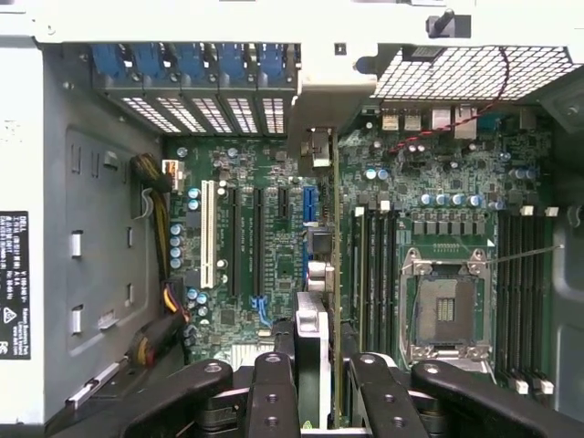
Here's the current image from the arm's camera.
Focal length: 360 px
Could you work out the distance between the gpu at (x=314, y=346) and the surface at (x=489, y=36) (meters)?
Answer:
0.15 meters.
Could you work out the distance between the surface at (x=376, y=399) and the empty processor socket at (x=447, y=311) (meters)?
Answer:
0.24 meters.
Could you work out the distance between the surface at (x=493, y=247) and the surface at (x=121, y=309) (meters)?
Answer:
0.29 meters.
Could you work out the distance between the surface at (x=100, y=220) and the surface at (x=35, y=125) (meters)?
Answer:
0.06 meters.
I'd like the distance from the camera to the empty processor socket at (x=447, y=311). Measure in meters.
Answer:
0.30 meters.
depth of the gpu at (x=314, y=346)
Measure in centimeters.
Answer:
12 centimeters.
